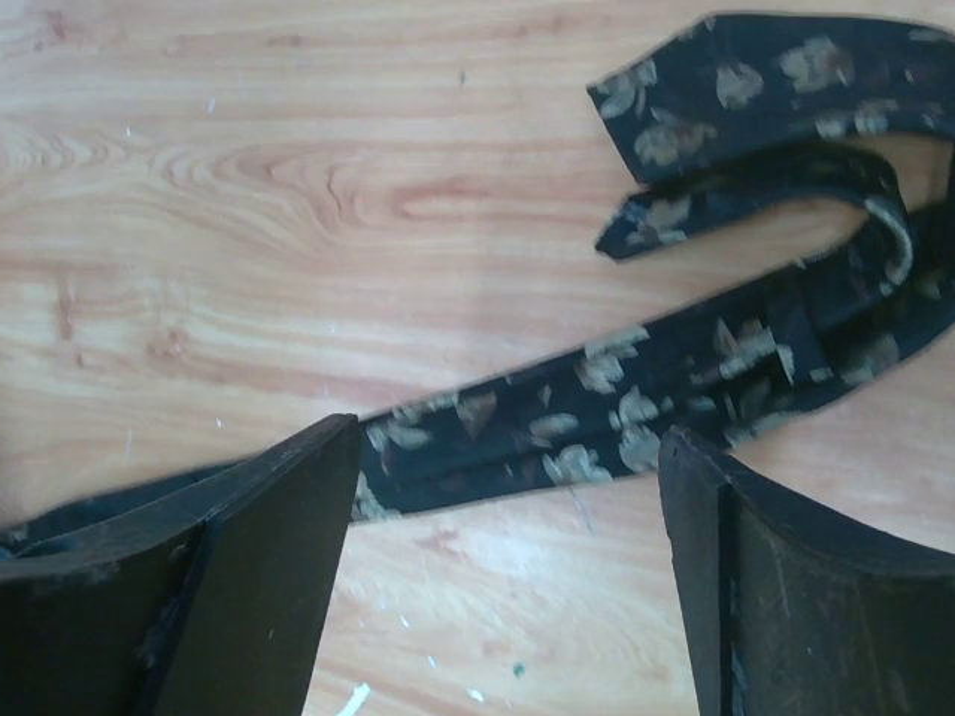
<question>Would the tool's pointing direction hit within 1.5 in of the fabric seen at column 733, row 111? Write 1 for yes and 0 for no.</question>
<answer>0</answer>
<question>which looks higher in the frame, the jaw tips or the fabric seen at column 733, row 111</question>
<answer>the fabric seen at column 733, row 111</answer>
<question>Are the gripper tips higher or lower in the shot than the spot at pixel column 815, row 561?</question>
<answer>higher</answer>
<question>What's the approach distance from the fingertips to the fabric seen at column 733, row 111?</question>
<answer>5.7 in</answer>
